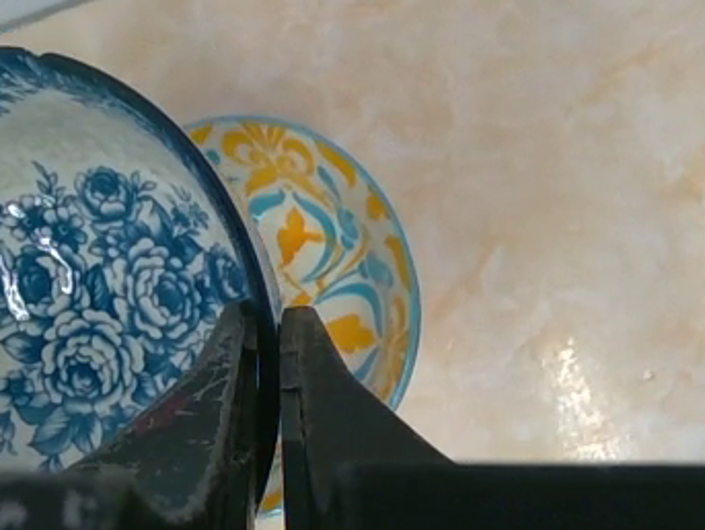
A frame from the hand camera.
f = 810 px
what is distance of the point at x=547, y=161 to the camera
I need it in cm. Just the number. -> 33.5
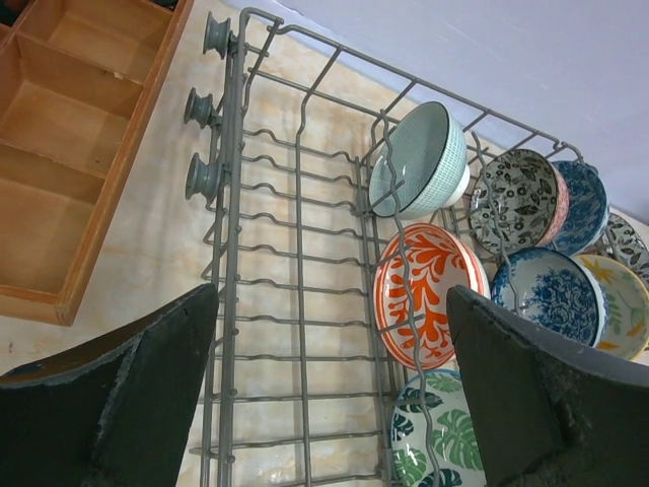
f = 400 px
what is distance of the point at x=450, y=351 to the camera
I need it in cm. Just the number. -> 30.2
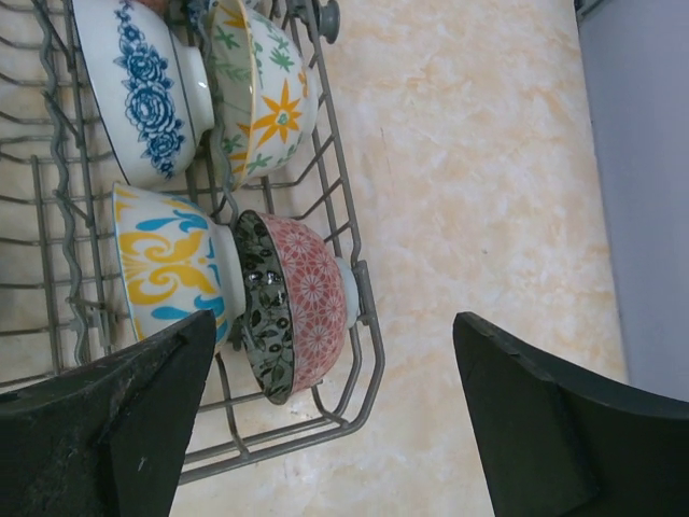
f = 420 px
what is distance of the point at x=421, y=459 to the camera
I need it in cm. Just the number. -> 34.4
